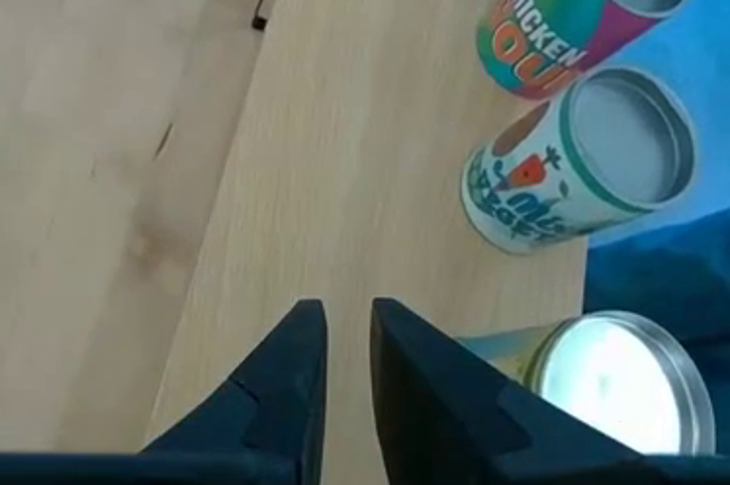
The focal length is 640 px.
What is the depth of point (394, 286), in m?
0.299
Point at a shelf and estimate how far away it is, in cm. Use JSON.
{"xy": [333, 151], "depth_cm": 31.1}
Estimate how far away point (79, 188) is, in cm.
42.1
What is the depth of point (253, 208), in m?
0.292
